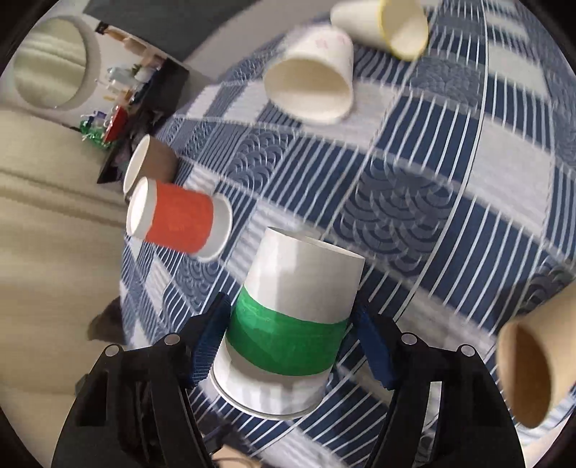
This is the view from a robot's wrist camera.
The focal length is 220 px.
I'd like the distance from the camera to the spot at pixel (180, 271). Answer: 25.4 cm
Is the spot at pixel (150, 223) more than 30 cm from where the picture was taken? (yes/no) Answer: No
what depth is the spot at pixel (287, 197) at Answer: 18.5 cm
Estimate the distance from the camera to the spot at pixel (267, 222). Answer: 19.1 cm
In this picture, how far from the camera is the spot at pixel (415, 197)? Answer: 12.8 cm
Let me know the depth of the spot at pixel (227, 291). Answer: 20.3 cm
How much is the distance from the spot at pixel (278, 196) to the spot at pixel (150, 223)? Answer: 11.2 cm
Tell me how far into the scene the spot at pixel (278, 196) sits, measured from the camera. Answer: 19.0 cm
